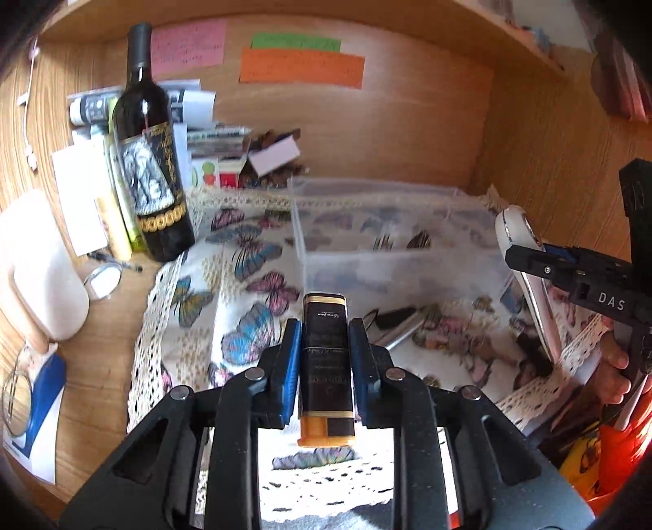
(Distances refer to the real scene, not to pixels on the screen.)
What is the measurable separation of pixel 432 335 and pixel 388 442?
4.36 inches

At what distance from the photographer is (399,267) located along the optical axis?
0.19 meters

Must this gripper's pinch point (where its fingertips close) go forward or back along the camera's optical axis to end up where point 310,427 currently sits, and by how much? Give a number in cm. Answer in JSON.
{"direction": "back", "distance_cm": 4.6}

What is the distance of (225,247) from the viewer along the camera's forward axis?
0.27m

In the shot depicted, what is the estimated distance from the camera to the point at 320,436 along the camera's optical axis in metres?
0.08

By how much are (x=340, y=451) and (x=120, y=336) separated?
8.82 inches

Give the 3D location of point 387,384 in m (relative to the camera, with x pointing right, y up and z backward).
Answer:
(0.020, -0.039, -0.074)

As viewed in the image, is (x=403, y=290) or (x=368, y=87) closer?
(x=403, y=290)

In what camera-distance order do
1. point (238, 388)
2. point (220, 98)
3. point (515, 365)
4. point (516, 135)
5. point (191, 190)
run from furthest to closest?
point (516, 135), point (220, 98), point (191, 190), point (515, 365), point (238, 388)

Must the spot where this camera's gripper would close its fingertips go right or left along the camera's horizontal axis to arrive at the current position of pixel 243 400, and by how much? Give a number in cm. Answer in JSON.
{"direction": "left", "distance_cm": 2.5}

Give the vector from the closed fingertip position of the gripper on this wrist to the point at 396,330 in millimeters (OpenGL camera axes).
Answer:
(64, -25, -85)

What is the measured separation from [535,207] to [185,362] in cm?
57.3

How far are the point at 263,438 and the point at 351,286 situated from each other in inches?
5.25

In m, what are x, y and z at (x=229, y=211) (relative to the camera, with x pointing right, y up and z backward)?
(-0.132, 0.071, -0.319)

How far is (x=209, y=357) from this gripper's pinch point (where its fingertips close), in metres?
0.10

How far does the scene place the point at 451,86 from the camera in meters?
0.37

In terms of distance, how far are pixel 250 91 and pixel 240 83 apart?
0.86 inches

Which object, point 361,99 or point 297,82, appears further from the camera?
point 361,99

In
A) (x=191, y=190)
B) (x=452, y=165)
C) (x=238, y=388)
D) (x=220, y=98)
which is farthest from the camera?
(x=452, y=165)

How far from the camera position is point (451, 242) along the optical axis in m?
0.35

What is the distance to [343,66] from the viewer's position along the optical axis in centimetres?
32.4

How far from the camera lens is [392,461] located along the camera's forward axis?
0.12m

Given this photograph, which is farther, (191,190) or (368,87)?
(368,87)

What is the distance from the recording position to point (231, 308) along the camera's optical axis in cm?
21.5

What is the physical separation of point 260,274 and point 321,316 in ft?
0.49

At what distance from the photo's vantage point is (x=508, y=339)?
207 millimetres

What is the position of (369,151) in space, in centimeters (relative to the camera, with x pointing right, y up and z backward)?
(8.3, 21.2, -43.8)
